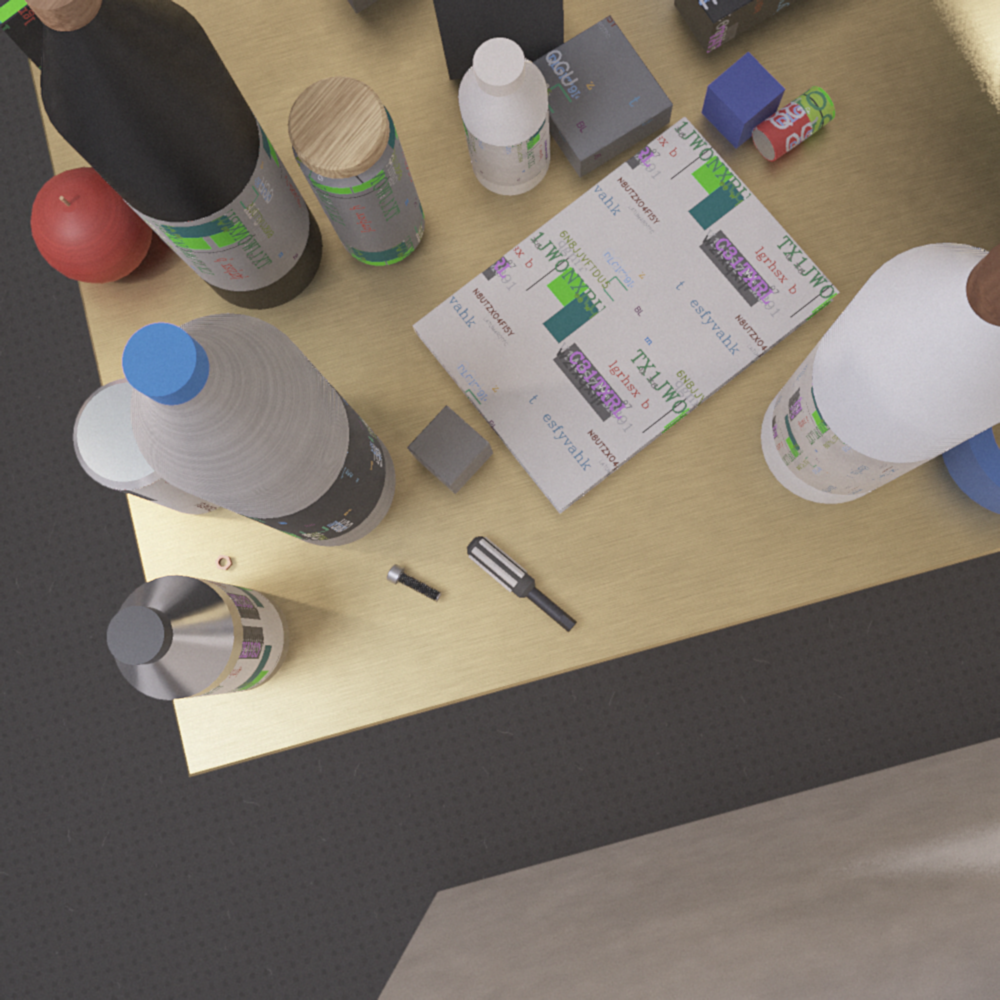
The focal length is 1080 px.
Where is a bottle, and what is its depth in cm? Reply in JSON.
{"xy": [197, 638], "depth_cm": 58.3}
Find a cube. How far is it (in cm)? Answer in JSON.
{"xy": [742, 99], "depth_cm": 71.6}
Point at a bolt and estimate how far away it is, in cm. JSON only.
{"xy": [412, 583], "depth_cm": 71.2}
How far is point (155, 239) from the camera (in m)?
0.768
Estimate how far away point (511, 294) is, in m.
0.727
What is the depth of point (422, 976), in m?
1.102
